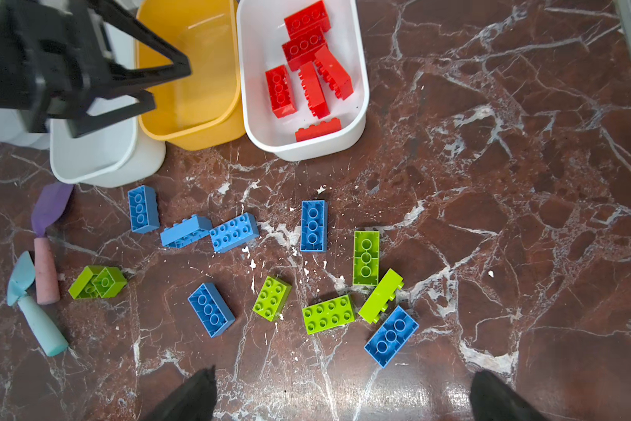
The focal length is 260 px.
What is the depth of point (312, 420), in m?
0.335
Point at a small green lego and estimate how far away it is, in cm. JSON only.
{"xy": [276, 290], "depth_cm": 34.5}
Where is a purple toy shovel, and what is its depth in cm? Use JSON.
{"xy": [55, 193], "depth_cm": 45.8}
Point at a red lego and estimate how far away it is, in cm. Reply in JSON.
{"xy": [332, 71], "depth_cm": 35.8}
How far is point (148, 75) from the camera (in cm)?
20.0
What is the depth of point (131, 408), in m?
0.388
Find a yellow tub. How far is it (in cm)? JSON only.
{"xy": [201, 105], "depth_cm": 43.3}
